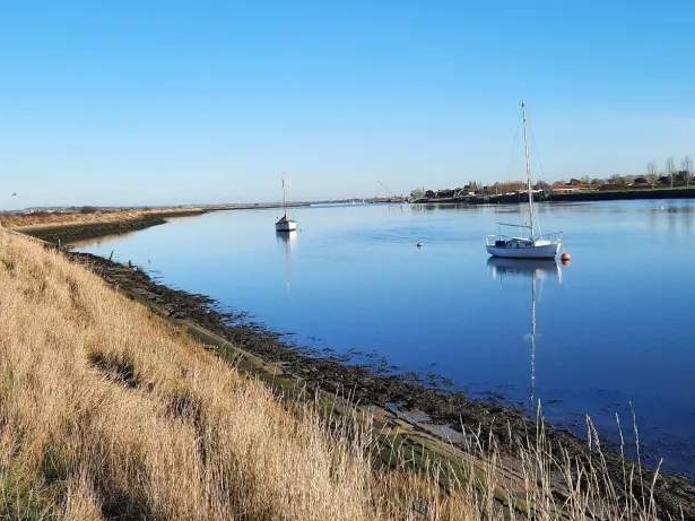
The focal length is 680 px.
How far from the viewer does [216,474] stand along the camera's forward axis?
528 cm

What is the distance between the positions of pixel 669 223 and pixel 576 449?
5227cm

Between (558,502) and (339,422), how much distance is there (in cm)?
270

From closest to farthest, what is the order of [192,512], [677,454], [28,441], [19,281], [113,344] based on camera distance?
[192,512]
[28,441]
[677,454]
[113,344]
[19,281]

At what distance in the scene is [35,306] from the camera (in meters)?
12.7

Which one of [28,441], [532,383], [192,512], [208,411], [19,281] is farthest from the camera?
[19,281]

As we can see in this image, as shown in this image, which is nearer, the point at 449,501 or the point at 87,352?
the point at 449,501

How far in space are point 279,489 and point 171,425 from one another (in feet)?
6.34

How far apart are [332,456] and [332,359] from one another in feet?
30.2

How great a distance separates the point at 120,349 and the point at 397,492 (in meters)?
5.95

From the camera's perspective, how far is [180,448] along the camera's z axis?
563 centimetres

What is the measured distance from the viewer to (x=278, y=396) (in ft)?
32.9

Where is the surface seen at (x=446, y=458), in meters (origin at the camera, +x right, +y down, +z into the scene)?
(1.18, 2.33, 7.96)

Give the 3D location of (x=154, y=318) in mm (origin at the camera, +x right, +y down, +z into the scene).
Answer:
(-4956, 1484, 17654)

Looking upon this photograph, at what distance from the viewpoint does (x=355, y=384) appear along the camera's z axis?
12136mm

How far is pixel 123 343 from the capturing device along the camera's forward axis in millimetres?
10805

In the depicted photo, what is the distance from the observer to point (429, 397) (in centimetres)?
1183

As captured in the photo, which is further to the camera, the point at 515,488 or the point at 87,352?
the point at 87,352

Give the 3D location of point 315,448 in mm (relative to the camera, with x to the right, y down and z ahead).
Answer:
(-251, 1507, 5463)

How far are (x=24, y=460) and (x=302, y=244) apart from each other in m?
49.5

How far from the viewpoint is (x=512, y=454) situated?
8985mm

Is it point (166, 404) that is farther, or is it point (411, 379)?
point (411, 379)

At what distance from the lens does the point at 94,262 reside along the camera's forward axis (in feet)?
116
